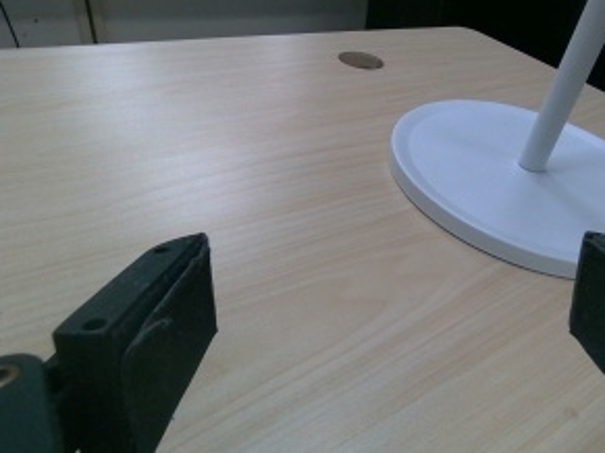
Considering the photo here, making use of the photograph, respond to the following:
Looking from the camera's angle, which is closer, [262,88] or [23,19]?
[262,88]

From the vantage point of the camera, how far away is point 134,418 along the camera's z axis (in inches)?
2.66

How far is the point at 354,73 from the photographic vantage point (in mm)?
445

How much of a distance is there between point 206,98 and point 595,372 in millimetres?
323

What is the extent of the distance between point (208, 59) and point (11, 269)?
27.7cm

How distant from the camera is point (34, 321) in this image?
201 mm

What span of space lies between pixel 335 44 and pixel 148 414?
492 millimetres

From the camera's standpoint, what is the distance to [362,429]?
0.17m

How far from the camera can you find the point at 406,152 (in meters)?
0.31

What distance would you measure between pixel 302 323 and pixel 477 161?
0.621ft

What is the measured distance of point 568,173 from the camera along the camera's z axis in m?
0.31

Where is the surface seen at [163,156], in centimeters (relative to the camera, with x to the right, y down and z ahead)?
(-8.9, -4.5, 30.2)

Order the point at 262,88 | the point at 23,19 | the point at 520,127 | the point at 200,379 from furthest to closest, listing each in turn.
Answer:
the point at 23,19
the point at 262,88
the point at 520,127
the point at 200,379

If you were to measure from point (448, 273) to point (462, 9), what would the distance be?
3.564 feet

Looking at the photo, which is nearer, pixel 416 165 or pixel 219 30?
pixel 416 165

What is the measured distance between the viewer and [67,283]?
218mm

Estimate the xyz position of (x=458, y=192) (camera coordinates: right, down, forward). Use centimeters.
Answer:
(10.0, -2.2, 28.1)

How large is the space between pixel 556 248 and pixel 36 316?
0.26 m

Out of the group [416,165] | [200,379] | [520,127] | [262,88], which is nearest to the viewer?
[200,379]

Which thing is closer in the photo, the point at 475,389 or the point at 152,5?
the point at 475,389

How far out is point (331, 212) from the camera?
273 millimetres

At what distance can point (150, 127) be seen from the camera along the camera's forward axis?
0.33 metres

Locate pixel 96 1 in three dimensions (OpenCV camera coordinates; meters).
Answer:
(-0.560, -0.619, 1.300)
